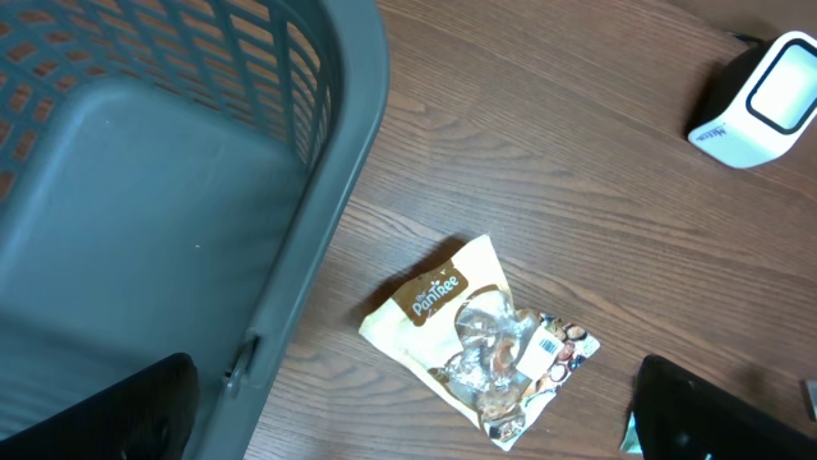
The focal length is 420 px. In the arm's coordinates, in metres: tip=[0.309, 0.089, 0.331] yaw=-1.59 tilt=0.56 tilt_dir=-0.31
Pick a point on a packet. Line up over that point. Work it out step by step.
Packet: at (492, 353)
Where the gripper would land: (349, 288)
Gap right in the picture ≈ 0.142 m
Gap up in the picture ≈ -0.062 m
Picture right, in the arm's axes = (cos(yaw), sin(yaw)) = (cos(-1.59), sin(-1.59)) = (-0.019, -1.000)
Picture up, in the arm's axes = (-sin(yaw), cos(yaw)) = (1.000, -0.019)
Move = gap right × picture right + gap up × picture up = 0.142 × (-0.019, -1.000) + (-0.062) × (1.000, -0.019) = (-0.065, -0.141) m
New position = tip + move = (0.309, 0.089) + (-0.065, -0.141) = (0.244, -0.052) m
Length of the move = √((-0.065)² + (-0.141)²) = 0.155 m
Lined up before the move (within 0.02 m)? 0.155 ≥ 0.02, so no
